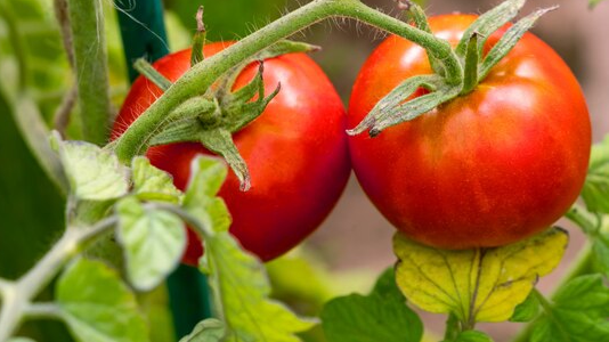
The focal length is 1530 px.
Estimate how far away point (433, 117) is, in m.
0.43
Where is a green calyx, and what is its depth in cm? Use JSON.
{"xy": [441, 72], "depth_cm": 43.6}
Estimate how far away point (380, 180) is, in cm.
44.2
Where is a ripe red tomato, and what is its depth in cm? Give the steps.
Location: (474, 145)
Edges: (351, 154), (589, 138)
Size in pixels = √((589 - 351)² + (154 - 138)²) = 239 px
Real size ≈ 6.7 cm
Distance from the camera = focal length × real size / size in pixels = 1530 × 6.7 / 239 = 42.9 cm
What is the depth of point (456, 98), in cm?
43.4
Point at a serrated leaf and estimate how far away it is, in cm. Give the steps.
Location: (476, 276)
Edges: (398, 285), (558, 262)
Size in pixels = √((558 - 398)² + (285 - 262)²) = 162 px
Real size ≈ 4.9 cm
Distance from the camera = focal length × real size / size in pixels = 1530 × 4.9 / 162 = 46.3 cm
